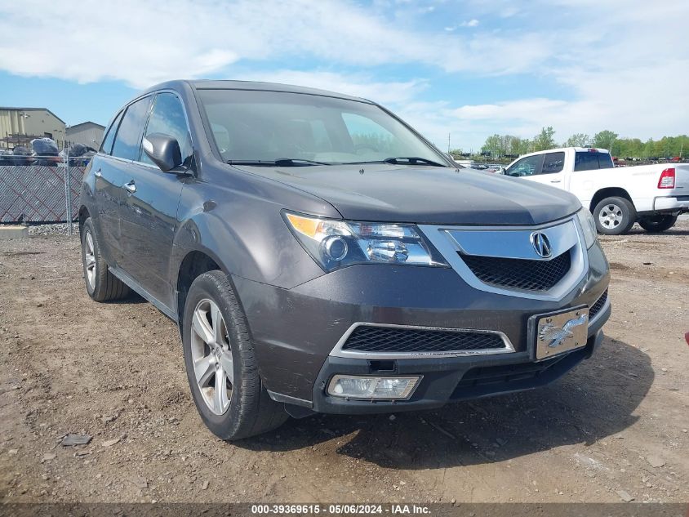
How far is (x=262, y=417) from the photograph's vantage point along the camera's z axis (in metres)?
2.53

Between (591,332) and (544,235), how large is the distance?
21.5 inches

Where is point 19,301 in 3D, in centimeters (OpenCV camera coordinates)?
(-302, 40, 547)

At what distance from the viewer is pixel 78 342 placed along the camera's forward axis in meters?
4.24

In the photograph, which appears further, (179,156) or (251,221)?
(179,156)

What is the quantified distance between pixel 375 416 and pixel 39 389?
75.9 inches

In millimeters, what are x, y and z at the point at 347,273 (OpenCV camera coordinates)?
(11, 55, 2193)

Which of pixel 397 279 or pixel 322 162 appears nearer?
pixel 397 279

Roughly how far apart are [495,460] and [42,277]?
5847 millimetres

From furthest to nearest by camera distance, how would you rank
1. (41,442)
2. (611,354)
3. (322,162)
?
(611,354) > (322,162) > (41,442)

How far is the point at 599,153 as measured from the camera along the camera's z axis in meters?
12.8

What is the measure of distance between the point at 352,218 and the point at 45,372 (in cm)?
249

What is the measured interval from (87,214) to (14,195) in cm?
861

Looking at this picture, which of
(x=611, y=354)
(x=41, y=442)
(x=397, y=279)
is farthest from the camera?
(x=611, y=354)

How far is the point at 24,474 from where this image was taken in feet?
8.13

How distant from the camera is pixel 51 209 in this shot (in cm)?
1282

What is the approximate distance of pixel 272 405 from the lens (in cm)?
251

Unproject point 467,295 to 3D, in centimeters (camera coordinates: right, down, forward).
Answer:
(47, 14, 224)

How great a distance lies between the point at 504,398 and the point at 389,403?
1.30 m

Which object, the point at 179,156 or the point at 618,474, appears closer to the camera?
the point at 618,474

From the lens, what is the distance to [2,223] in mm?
12380

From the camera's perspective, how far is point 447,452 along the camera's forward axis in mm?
2713

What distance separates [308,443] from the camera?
279 cm
